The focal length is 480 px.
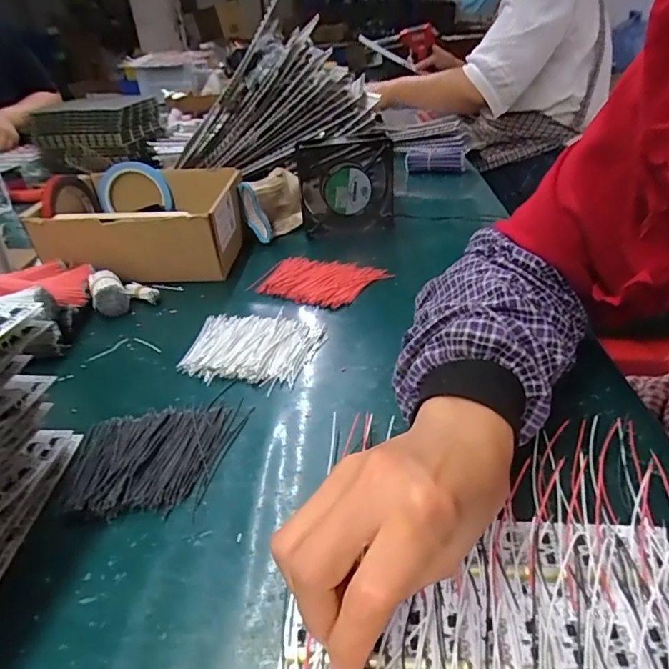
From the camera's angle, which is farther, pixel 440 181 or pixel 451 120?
pixel 451 120

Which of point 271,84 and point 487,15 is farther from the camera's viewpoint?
point 487,15

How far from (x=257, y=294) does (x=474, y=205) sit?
0.370m

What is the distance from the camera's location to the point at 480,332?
286 mm

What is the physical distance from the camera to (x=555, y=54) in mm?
979

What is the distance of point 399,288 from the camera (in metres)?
0.516

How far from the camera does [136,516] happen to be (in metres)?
0.299

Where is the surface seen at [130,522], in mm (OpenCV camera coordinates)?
(-126, 116, 295)

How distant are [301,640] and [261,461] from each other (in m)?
0.123

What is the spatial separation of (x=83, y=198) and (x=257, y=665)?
61.8 cm

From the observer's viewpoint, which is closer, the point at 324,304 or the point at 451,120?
the point at 324,304

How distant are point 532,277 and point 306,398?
192 millimetres

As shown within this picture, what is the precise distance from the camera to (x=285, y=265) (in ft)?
1.852

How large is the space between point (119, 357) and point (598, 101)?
3.809ft

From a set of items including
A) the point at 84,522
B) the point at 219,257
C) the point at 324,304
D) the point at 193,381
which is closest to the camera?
the point at 84,522

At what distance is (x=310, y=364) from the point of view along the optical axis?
414mm

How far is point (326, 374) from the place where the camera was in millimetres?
401

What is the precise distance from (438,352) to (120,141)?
1.078m

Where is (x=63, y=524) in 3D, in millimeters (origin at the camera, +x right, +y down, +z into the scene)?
(-165, 115, 291)

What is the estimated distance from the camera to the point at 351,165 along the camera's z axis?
1.962 ft

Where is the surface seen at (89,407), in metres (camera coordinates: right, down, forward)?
(-0.200, 0.059, 0.392)

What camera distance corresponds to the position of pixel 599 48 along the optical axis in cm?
99.3

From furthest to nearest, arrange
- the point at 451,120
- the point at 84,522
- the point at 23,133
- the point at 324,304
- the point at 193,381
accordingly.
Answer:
the point at 23,133 → the point at 451,120 → the point at 324,304 → the point at 193,381 → the point at 84,522
